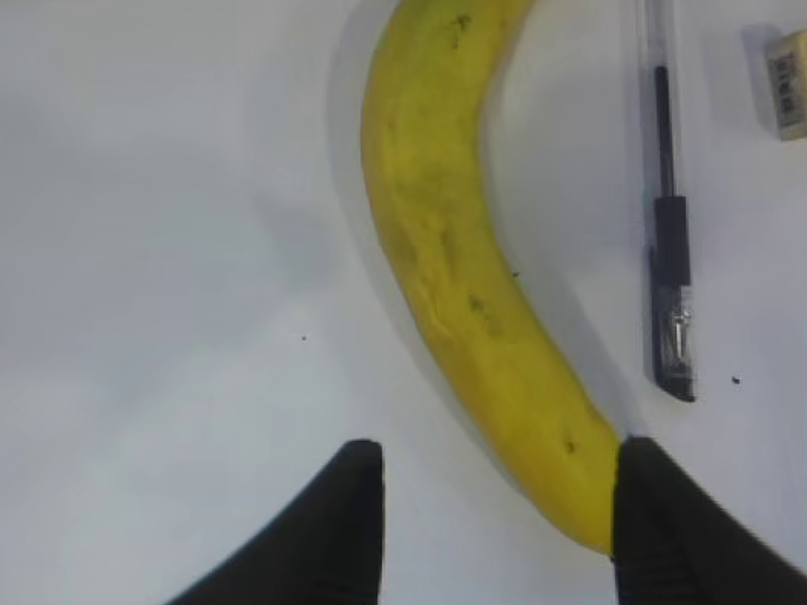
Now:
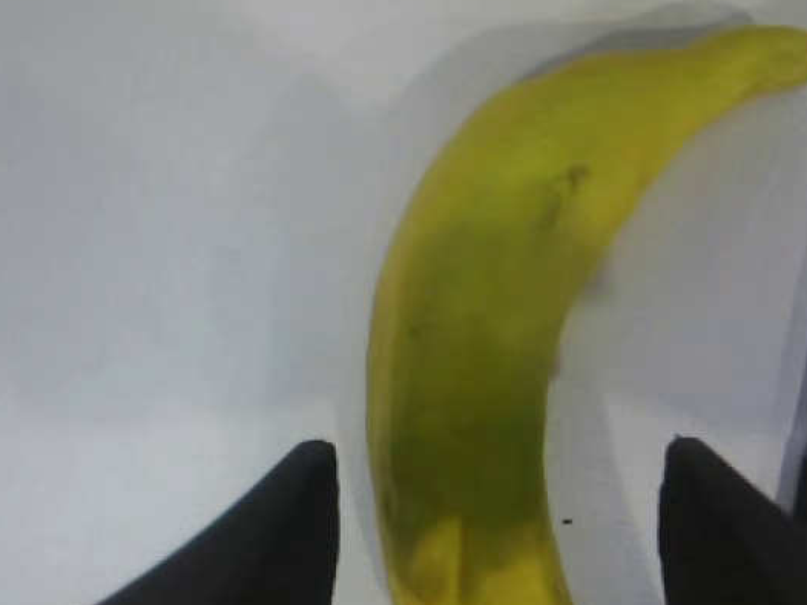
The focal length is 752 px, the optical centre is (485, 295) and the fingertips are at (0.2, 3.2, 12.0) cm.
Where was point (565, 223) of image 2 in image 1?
[463, 49]
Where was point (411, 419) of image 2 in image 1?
[398, 176]
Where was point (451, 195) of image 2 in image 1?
[394, 45]
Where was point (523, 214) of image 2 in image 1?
[437, 45]
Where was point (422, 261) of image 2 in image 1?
[386, 86]
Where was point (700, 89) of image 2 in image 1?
out of view
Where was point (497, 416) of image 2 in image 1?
[450, 168]
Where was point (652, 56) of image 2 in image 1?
out of view
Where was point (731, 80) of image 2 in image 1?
out of view
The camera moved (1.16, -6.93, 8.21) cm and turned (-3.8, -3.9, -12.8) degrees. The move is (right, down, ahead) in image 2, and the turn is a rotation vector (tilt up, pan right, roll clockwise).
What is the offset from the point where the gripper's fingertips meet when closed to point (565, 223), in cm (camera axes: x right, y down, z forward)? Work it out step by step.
In image 1: (463, 49)
Lens distortion: small
With the camera's turn undone = (463, 49) rotated by (3.8, 3.9, 12.8) degrees = (576, -1)
Parallax in y = -1 - 223 = -224 px
Pixels from centre = -1 - 295 = -296 px
Depth = (focal length × move down - pixels from centre × move ahead) / parallax = (752 × (-6.93) - (-296) × 8.21) / (-224) = (-5211.36 - (-2430.16)) / (-224) = -2781.2 / (-224) = 12.4 cm
Right of the camera = (x - centre x) × depth / focal length = (565 - 485) × 12.4 / 752 = 1.3 cm
Down from the camera = (y - centre y) × depth / focal length = (223 - 295) × 12.4 / 752 = -1.2 cm
Offset = (right, down, depth) - fingertips = (1.3, -1.2, 12.4) - (0.2, 3.2, 12.0) = (1.1, -4.4, 0.4) cm
Is that point where the fingertips would close? no
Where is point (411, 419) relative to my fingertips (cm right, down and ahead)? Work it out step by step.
In image 1: (398, 176)
Lens distortion: small
With the camera's turn undone = (398, 176) rotated by (3.8, 3.9, 12.8) degrees = (483, 114)
Parallax in y = 114 - 419 = -305 px
Pixels from centre = 114 - 295 = -181 px
Depth = (focal length × move down - pixels from centre × move ahead) / parallax = (752 × (-6.93) - (-181) × 8.21) / (-305) = (-5211.36 - (-1486.01)) / (-305) = -3725.35 / (-305) = 12.2 cm
Right of the camera = (x - centre x) × depth / focal length = (411 - 485) × 12.2 / 752 = -1.2 cm
Down from the camera = (y - centre y) × depth / focal length = (419 - 295) × 12.2 / 752 = 2.0 cm
Offset = (right, down, depth) - fingertips = (-1.2, 2.0, 12.2) - (0.2, 3.2, 12.0) = (-1.4, -1.2, 0.2) cm
Is that point where the fingertips would close? maybe
